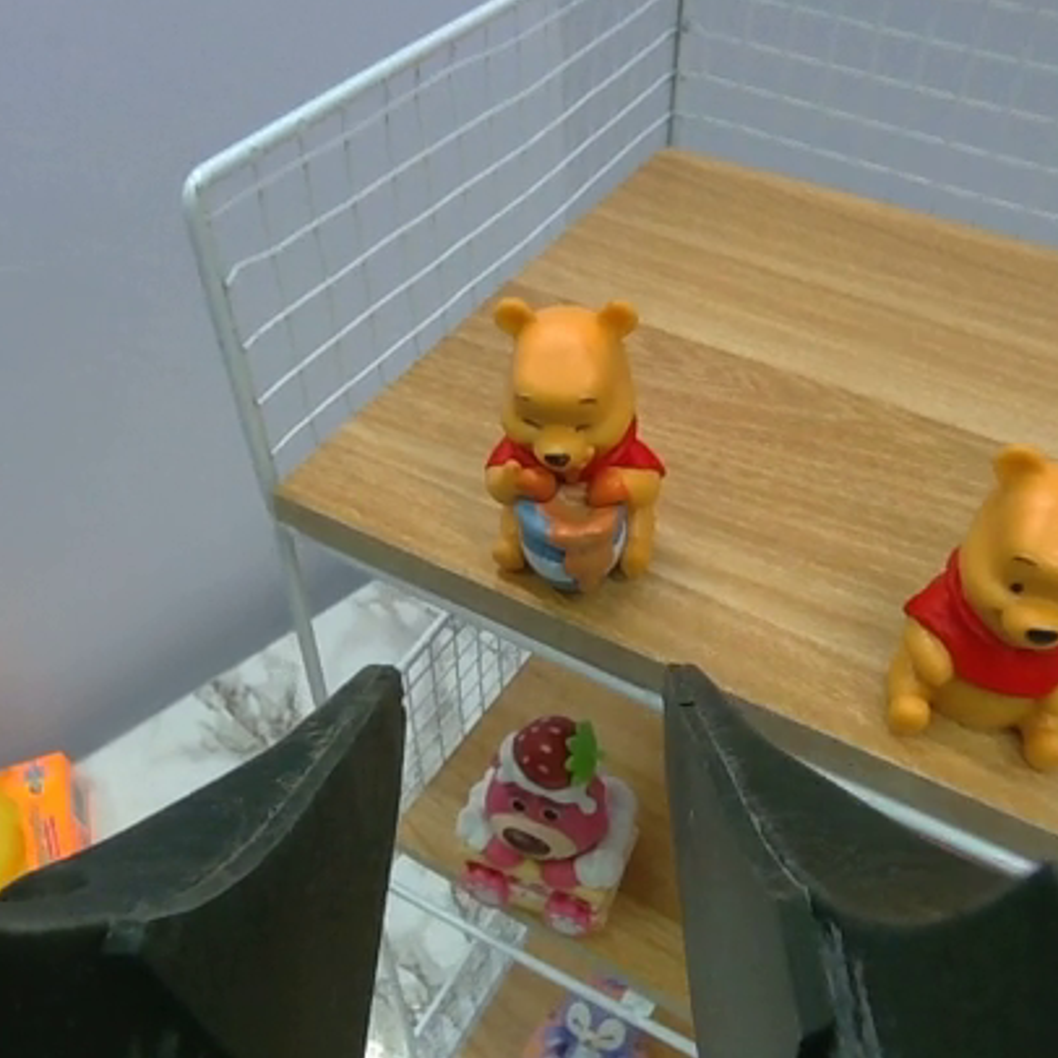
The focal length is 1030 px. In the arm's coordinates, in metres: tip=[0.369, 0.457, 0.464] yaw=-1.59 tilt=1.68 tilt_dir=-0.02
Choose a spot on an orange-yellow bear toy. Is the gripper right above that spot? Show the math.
Orange-yellow bear toy: at (574, 475)
Spot straight below the gripper: (532, 781)
Offset right in the picture ≈ 0.007 m
Offset up in the picture ≈ 0.042 m
Picture right, in the arm's axes = (cos(yaw), sin(yaw)) = (cos(-1.59), sin(-1.59)) = (-0.019, -1.000)
Picture up, in the arm's axes = (-sin(yaw), cos(yaw)) = (1.000, -0.019)
Move = offset right · picture right + offset up · picture up = 0.007 · (-0.019, -1.000) + 0.042 · (1.000, -0.019) = (0.042, -0.008) m
Target = tip + move = (0.369, 0.457) + (0.042, -0.008) = (0.411, 0.449) m
Length of the move = √(0.042² + (-0.008)²) = 0.043 m
Lined up (within 0.02 m)? 0.043 ≥ 0.02, so no
